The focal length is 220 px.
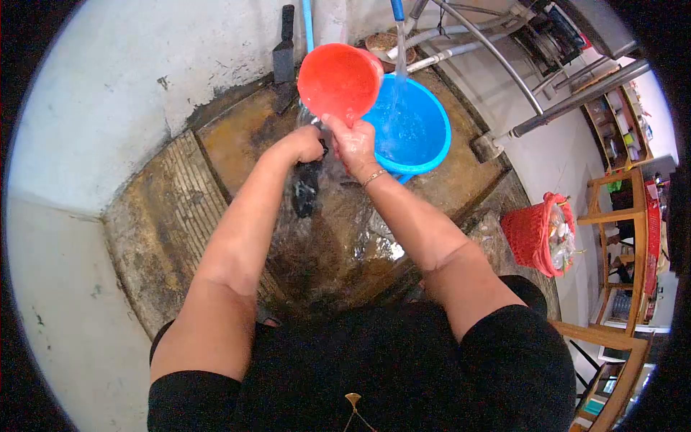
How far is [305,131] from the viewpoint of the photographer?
1.089 ft

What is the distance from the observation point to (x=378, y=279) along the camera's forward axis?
686mm

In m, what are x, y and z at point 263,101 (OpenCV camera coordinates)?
(-0.287, -0.411, 0.644)

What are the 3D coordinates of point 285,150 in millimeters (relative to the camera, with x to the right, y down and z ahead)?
(-88, -102, 299)

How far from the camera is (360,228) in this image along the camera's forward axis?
2.286 ft

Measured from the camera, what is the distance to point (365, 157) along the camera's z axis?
0.349m

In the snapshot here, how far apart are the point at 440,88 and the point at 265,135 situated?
29.30 inches

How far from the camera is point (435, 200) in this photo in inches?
29.45

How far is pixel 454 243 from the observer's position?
0.943ft

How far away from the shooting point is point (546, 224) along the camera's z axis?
43.6 centimetres

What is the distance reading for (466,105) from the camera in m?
0.755

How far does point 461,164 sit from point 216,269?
839mm

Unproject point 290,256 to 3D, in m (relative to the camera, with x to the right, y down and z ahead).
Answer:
(-0.170, 0.105, 0.647)

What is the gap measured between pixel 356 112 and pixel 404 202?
171 millimetres

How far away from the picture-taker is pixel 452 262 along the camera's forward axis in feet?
0.900

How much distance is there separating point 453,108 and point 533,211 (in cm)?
53.3

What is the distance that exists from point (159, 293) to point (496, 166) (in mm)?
1365
